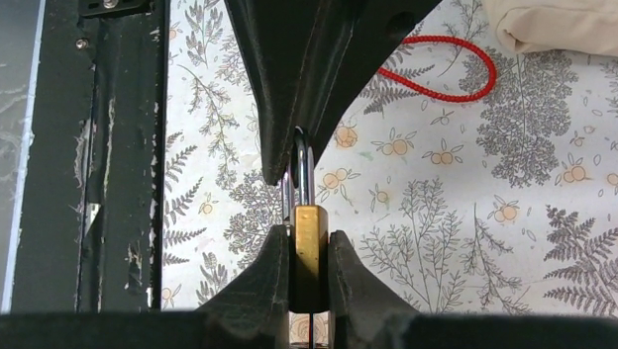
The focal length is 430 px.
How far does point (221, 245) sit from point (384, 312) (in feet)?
0.898

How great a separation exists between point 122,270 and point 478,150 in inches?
11.66

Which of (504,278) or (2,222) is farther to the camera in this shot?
(2,222)

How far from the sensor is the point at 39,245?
1.163 ft

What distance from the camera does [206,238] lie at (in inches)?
13.37

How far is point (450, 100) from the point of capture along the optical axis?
1.088 ft

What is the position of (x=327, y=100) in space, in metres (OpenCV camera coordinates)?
(0.005, -0.022, 0.128)

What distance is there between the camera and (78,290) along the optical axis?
33.9cm

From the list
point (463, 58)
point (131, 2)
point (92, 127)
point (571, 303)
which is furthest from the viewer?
point (131, 2)

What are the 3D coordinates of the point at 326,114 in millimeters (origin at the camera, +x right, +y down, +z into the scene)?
(5, -19, 133)

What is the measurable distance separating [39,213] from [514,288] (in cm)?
38.3

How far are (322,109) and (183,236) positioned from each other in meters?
0.246

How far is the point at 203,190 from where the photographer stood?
35.2 centimetres

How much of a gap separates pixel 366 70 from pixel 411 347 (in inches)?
3.71

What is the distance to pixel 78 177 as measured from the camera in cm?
36.7

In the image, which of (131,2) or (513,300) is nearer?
(513,300)

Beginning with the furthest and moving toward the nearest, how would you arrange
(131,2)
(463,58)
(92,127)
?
(131,2) > (92,127) > (463,58)

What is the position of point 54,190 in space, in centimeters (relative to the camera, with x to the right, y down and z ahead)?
(-21.7, 1.4, 36.7)

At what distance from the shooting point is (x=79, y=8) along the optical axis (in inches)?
16.44

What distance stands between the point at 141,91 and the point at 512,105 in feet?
1.037

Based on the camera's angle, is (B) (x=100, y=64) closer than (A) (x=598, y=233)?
No

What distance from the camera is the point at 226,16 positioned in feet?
1.313

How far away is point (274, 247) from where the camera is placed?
122 mm
